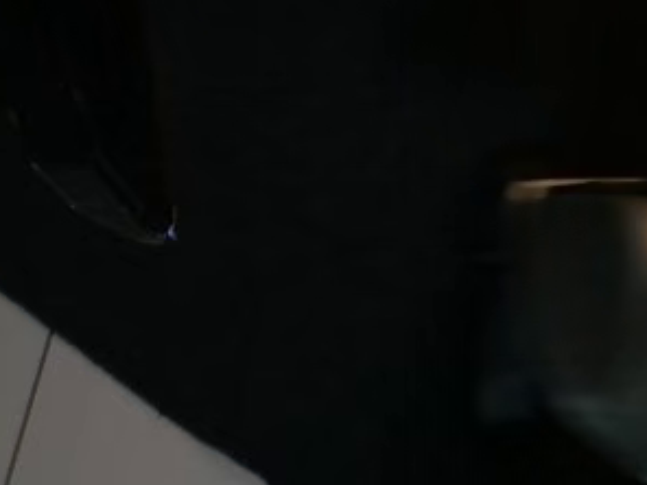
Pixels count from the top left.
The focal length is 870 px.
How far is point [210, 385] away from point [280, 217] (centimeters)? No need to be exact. approximately 13 cm
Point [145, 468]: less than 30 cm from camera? no
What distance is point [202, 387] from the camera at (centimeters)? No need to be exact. approximately 62 cm
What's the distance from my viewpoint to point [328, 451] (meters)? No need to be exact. approximately 0.60 m
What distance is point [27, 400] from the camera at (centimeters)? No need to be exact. approximately 63 cm
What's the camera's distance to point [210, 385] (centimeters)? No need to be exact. approximately 62 cm
